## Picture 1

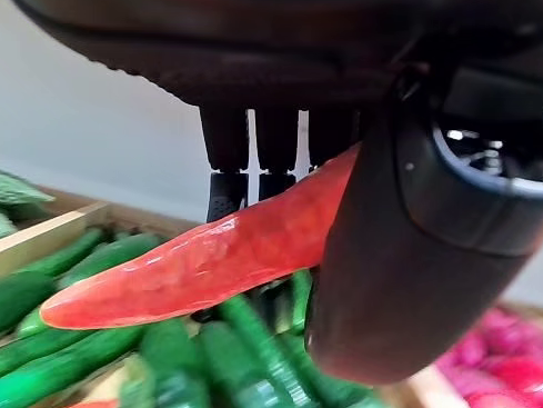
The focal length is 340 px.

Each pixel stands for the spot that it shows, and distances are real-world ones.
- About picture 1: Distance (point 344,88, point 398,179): 0.9 in
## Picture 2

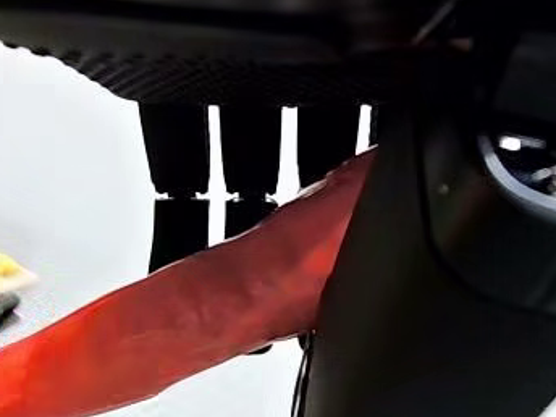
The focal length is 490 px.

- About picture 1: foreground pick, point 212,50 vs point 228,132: Point 212,50
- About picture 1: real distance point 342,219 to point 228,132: 2.9 in
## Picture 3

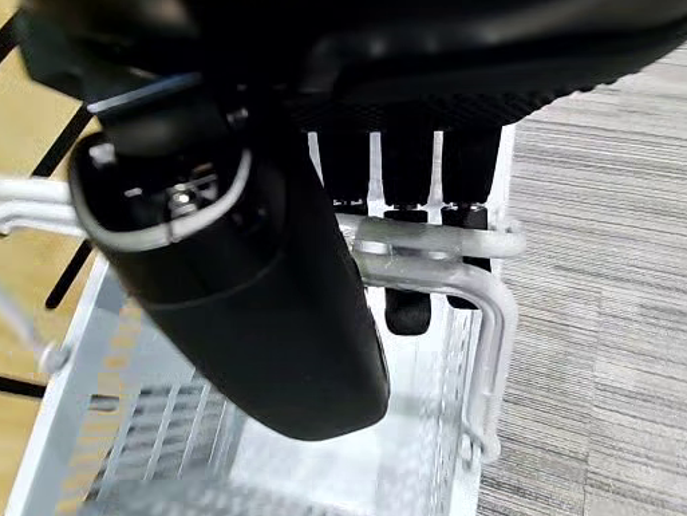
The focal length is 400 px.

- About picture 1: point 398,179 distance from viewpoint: 2.1 in
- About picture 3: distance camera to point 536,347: 22.9 in
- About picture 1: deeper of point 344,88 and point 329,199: Point 329,199
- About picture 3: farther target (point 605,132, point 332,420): Point 605,132
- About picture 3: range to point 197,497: 13.5 in
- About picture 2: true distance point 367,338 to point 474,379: 0.6 in
